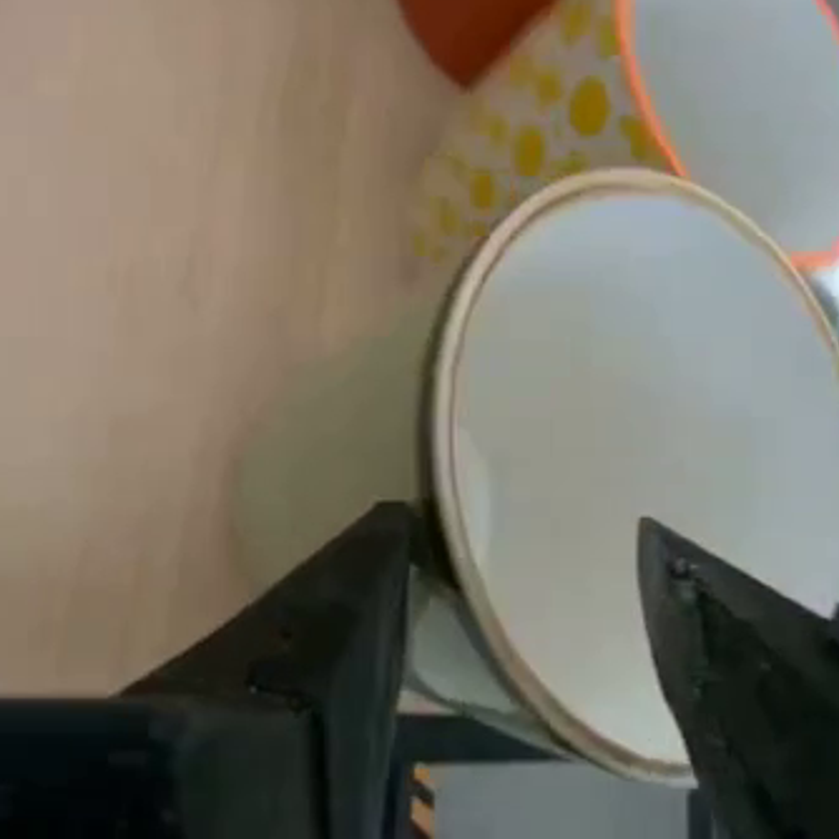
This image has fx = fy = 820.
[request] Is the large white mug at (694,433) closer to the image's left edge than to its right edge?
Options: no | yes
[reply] no
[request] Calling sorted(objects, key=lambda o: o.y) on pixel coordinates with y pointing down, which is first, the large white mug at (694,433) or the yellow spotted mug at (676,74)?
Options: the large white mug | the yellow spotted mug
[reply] the yellow spotted mug
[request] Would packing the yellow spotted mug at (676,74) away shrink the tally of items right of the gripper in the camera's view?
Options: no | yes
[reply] yes
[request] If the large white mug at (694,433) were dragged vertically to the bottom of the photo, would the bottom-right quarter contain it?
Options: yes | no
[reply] yes
